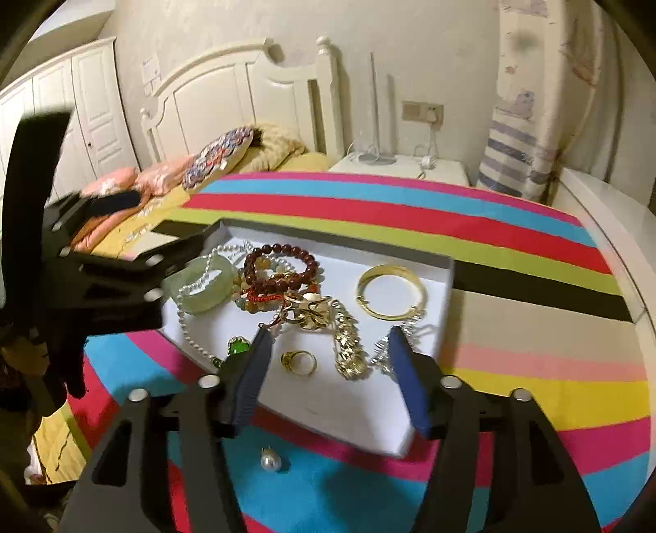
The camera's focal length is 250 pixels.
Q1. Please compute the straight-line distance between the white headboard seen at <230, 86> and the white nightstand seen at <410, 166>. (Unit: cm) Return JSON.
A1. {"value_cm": 101.3}

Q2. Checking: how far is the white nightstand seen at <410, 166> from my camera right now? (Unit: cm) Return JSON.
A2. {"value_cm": 87.5}

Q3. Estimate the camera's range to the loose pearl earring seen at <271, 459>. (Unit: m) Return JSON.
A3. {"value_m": 0.123}

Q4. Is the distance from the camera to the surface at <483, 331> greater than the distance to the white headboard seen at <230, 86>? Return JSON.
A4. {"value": false}

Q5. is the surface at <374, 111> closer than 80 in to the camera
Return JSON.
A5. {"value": true}

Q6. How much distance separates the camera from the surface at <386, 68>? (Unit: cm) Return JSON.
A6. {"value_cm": 76.8}

